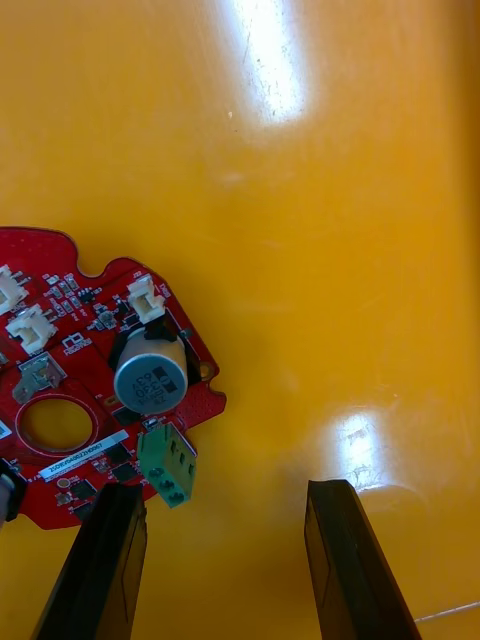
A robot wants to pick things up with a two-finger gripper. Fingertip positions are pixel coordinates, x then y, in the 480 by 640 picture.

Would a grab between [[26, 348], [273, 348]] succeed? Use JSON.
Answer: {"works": true}

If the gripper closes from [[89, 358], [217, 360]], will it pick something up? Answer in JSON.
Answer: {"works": true}

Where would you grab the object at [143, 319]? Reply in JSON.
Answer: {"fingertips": [[71, 340], [232, 333]]}

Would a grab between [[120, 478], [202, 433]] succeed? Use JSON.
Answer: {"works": true}

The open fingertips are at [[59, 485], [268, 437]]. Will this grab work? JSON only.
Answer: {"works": true}

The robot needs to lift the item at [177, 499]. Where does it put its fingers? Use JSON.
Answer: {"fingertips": [[60, 417], [255, 488]]}

